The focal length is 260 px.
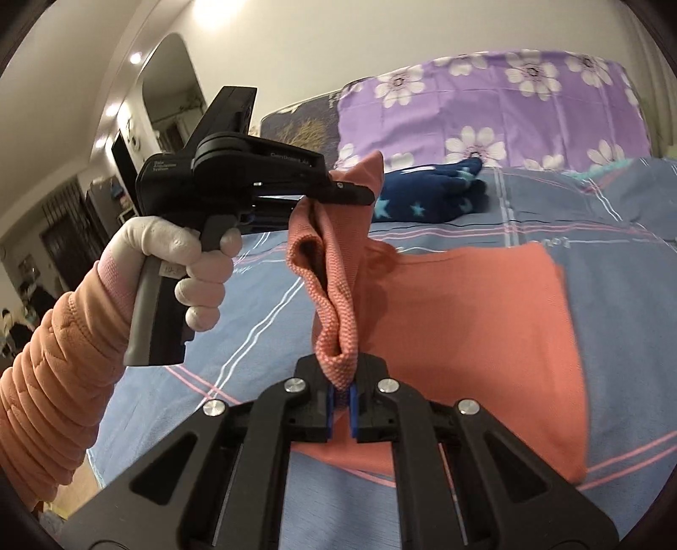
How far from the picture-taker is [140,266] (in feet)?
0.45

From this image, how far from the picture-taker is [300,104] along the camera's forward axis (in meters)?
1.17

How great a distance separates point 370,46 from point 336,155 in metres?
0.61

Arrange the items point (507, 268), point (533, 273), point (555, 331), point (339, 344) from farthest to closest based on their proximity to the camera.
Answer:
point (507, 268) → point (533, 273) → point (555, 331) → point (339, 344)

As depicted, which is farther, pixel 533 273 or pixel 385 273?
pixel 385 273

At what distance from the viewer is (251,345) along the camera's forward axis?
30.7 centimetres

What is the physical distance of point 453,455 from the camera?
0.198ft

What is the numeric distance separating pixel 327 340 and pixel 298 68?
1.54m

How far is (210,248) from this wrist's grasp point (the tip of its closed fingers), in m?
0.10

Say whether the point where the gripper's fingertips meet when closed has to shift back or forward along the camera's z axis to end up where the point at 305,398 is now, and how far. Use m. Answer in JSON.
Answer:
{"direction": "back", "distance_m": 0.051}

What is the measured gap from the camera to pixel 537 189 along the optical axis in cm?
45.6

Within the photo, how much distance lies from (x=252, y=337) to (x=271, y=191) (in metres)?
0.22

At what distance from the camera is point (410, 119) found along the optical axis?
0.90 m

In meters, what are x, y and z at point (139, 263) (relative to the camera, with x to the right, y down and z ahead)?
(-0.131, -0.004, 0.136)

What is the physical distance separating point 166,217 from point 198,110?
4183mm

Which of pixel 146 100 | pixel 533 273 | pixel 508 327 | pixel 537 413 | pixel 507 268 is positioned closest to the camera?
pixel 537 413

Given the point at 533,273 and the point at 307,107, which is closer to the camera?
the point at 533,273

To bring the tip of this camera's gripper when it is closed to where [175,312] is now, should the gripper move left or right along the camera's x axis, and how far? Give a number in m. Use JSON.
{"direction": "left", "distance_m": 0.104}

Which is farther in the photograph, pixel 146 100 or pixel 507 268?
pixel 146 100

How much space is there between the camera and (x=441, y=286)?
0.27m

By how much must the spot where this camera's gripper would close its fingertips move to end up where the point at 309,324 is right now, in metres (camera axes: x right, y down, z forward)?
(-0.035, 0.029, 0.176)

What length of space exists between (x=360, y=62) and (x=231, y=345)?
1313 mm

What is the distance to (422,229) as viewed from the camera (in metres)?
0.40

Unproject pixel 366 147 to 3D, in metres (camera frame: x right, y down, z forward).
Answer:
(0.117, -0.518, 1.020)

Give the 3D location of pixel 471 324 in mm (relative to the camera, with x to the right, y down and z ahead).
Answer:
(122, 51, 213)

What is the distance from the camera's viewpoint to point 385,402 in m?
0.08

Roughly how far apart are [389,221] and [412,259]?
16.7 centimetres
